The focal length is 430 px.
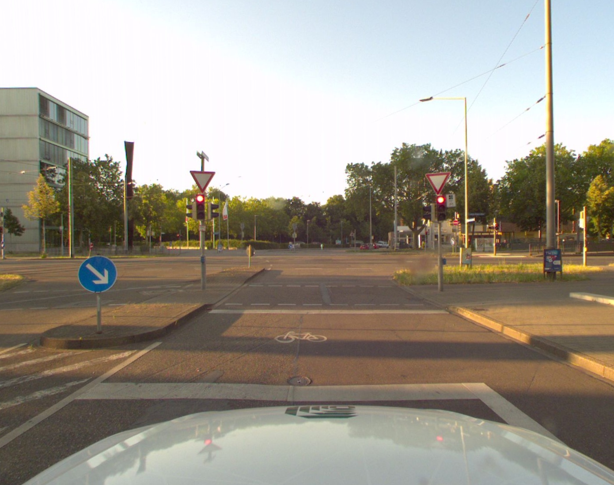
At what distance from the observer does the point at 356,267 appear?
2575cm

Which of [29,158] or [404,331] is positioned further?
[29,158]

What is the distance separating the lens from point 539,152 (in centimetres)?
7007

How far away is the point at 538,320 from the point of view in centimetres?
790

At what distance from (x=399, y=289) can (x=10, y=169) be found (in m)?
75.8

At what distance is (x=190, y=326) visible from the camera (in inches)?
328

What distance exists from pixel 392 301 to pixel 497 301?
107 inches

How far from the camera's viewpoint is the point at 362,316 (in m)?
9.22

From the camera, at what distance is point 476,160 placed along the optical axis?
59.4 meters

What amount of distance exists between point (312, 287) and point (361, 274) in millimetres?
5865

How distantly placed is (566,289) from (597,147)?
64854 millimetres

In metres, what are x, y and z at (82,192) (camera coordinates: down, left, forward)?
(-7.00, 31.97, 61.76)

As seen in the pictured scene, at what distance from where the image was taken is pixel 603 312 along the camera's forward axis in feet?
28.1

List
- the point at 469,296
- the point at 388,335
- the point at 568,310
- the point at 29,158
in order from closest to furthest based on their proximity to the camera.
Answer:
the point at 388,335 < the point at 568,310 < the point at 469,296 < the point at 29,158

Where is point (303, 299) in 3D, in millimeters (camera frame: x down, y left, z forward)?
(1632, 82, 12452)

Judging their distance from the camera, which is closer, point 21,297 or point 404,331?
point 404,331

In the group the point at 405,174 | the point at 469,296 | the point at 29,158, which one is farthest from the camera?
the point at 29,158

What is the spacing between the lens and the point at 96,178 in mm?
69661

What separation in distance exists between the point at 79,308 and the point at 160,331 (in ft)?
16.9

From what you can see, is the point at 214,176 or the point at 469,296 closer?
the point at 469,296

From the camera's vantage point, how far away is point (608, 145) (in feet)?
219

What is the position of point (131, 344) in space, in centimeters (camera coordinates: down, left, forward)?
(157, 273, 672)

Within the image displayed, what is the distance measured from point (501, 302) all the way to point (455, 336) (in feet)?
13.0
